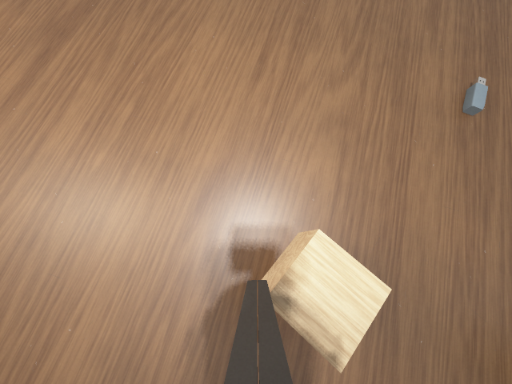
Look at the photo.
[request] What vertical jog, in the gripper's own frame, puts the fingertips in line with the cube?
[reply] Should be 0.8 cm down.
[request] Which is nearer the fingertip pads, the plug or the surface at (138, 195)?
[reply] Closest is the surface at (138, 195).
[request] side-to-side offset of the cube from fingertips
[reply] My estimate is 4.0 cm right.
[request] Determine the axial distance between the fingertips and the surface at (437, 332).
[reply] About 3.1 cm.
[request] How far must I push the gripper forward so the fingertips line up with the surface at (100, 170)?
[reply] About 9.4 cm along the axis.
